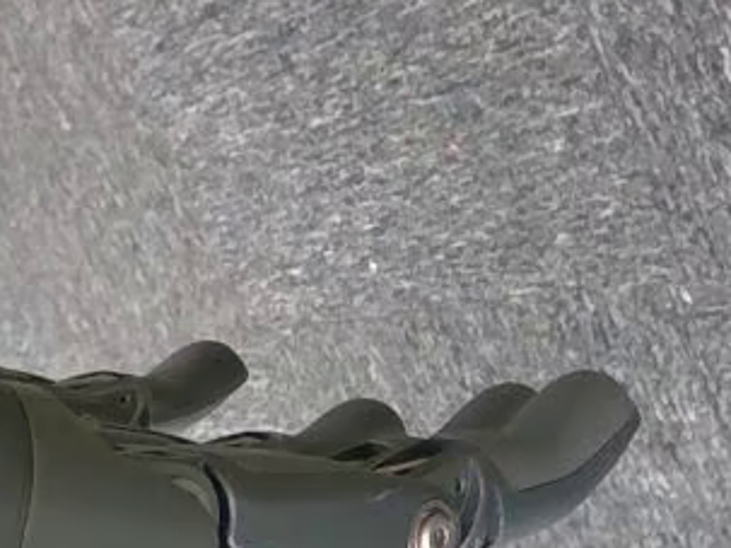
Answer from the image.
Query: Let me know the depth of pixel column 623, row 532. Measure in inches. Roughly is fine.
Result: Somewhere near 36 in.
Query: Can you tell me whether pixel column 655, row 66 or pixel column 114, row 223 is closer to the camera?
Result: Pretty sure it's pixel column 655, row 66.
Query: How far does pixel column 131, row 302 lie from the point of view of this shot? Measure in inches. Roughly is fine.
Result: It's about 47 in away.
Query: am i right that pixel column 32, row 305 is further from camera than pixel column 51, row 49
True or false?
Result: true
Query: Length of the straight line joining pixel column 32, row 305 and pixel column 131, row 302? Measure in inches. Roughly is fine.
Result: The distance is about 8 in.
